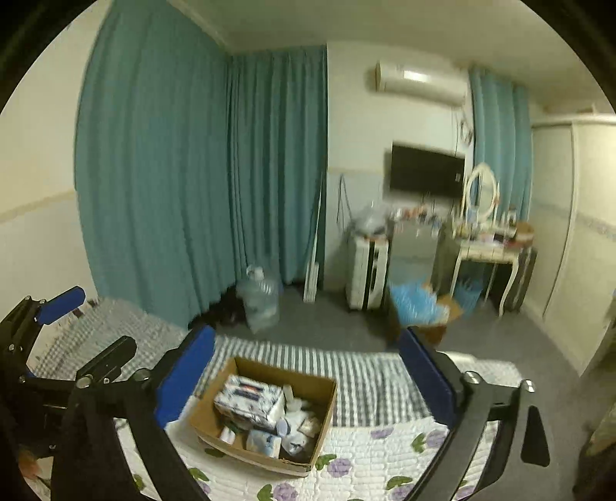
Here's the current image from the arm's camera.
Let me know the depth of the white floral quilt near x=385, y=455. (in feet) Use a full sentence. The range from the camera to the white floral quilt near x=385, y=455 is 1.0 feet.
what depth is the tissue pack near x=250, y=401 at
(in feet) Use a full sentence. Along the camera's viewing axis, the tissue pack near x=250, y=401 is 1.2 feet out.
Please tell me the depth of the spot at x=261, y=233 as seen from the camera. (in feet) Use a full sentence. The spot at x=261, y=233 is at a depth of 7.3 feet.
